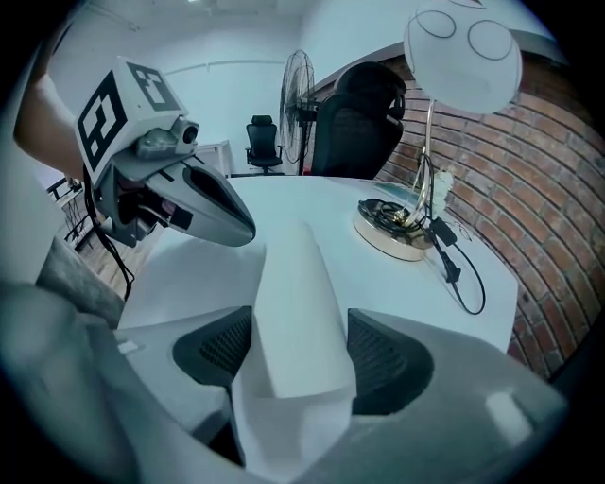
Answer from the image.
How far does point (x=293, y=238) sit from point (x=187, y=158) (mm)? A rough figure will do. Reply in plain English. 154 millimeters or so.
What is the direct line distance between point (x=337, y=162) and point (x=274, y=196) (mm)? A rough figure will do. Reply in plain English. They're about 297 millimeters apart.
Give me the range from the camera to point (x=187, y=158). In mm, please. A rough figure will do. Reply in plain English. 109 millimeters, roughly.
